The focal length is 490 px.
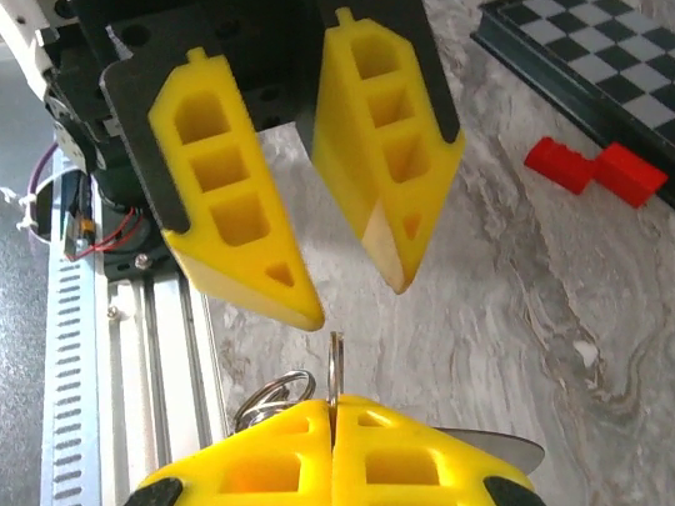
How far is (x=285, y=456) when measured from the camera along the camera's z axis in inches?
2.85

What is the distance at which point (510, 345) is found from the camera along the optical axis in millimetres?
404

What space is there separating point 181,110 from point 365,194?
49 millimetres

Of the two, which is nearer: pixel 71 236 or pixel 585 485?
pixel 585 485

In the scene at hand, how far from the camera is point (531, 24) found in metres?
0.585

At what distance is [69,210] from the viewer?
45.4cm

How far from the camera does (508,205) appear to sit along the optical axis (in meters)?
0.484

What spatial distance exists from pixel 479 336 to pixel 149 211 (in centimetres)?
31.4

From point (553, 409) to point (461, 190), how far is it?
0.718ft

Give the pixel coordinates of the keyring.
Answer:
(334,366)

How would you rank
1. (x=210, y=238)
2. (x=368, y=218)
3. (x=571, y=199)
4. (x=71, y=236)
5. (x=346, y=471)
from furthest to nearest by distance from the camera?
(x=571, y=199) > (x=71, y=236) > (x=368, y=218) > (x=210, y=238) > (x=346, y=471)

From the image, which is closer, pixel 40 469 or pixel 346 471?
pixel 346 471

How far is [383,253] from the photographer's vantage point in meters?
0.127

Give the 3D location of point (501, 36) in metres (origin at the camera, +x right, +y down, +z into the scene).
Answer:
(0.201, -0.265, 0.592)

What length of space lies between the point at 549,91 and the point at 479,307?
0.300 m

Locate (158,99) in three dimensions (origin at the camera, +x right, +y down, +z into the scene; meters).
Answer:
(-0.038, -0.033, 0.103)

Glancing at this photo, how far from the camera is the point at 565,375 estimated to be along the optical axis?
1.287ft

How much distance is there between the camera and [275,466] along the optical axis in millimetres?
73
